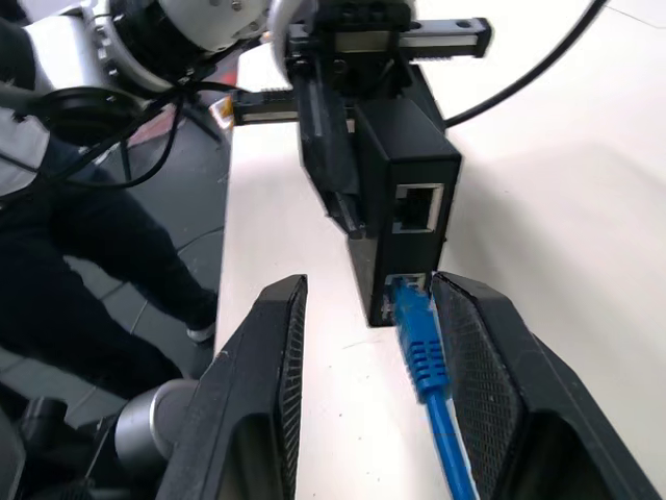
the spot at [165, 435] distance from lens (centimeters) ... 35
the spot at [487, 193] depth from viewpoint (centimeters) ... 26
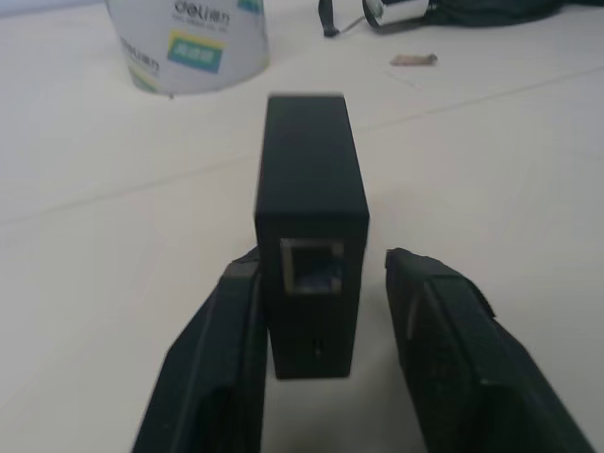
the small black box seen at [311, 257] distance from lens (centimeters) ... 7
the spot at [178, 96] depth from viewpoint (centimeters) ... 24
